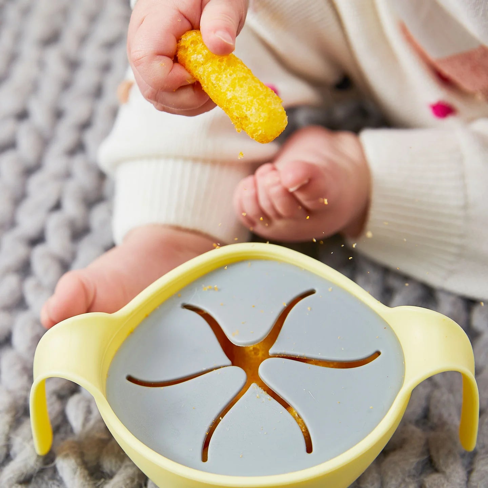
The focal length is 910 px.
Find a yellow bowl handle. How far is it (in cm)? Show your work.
Pixel: (437, 357)
Edge pixels: (407, 306), (475, 445)
Size in the image = √((475 - 407)² + (445 - 306)²) = 155 px
Physical size ≈ 5.8 cm
Distance from the camera = focal length × physical size / size in the image = 910 × 5.8 / 155 = 34.1 cm
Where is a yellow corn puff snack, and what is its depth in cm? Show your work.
Pixel: (234, 88)
Edge pixels: (181, 39), (280, 133)
Size in the image = √((280 - 181)² + (133 - 39)²) = 137 px
Physical size ≈ 5.2 cm
Distance from the camera = focal length × physical size / size in the image = 910 × 5.2 / 137 = 34.5 cm
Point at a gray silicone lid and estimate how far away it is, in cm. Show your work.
Pixel: (279, 377)
Edge pixels: (106, 386), (401, 357)
Size in the image = √((401 - 106)² + (386 - 357)²) = 296 px
Physical size ≈ 11.2 cm
Distance from the camera = focal length × physical size / size in the image = 910 × 11.2 / 296 = 34.4 cm
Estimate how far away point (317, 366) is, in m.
0.348
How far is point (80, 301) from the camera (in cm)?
39.4
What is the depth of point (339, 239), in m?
0.477
